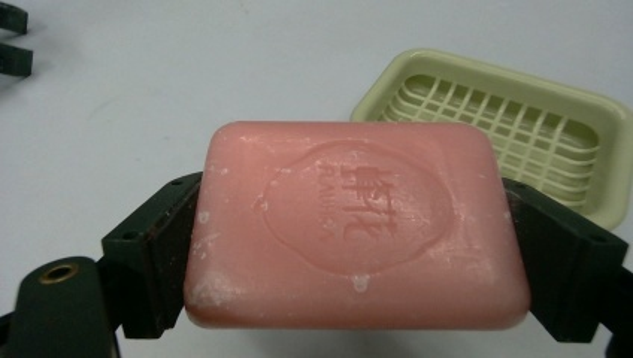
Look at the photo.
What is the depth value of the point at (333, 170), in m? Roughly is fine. about 0.08 m
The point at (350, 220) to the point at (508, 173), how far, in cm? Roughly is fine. about 13 cm
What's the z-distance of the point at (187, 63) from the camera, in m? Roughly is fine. about 0.26 m
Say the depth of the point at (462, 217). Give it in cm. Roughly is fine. about 7 cm
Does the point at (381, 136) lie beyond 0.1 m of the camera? no
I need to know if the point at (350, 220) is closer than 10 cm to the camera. yes
